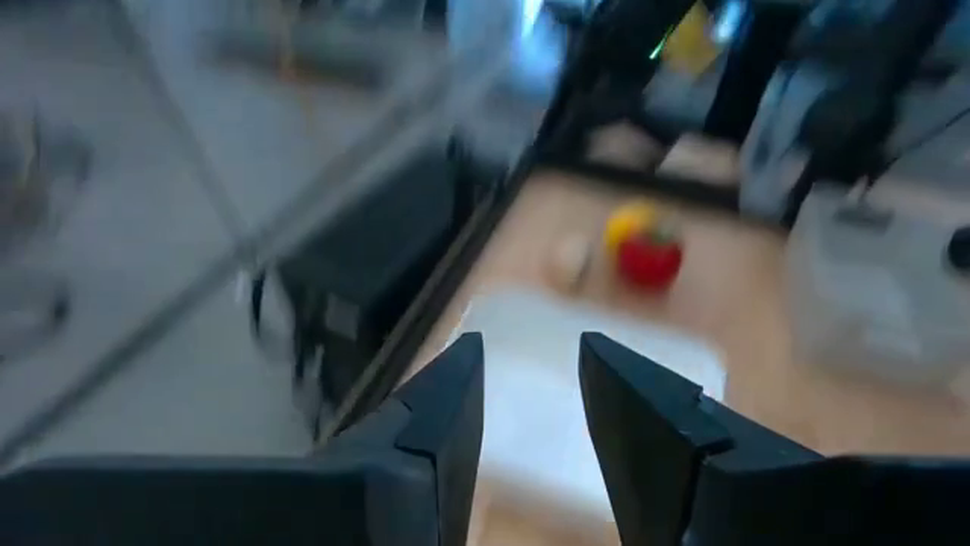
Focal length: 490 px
### How wide is the red tomato at pixel (647, 258) from the gripper's point of view (millimetres)?
64 millimeters

### need distance the red tomato at pixel (647, 258) to the yellow fruit at pixel (634, 219)
Give it in millimetres.
52 millimeters

### From the camera, how far is the yellow fruit at pixel (634, 219) (millimetres)?
523 millimeters

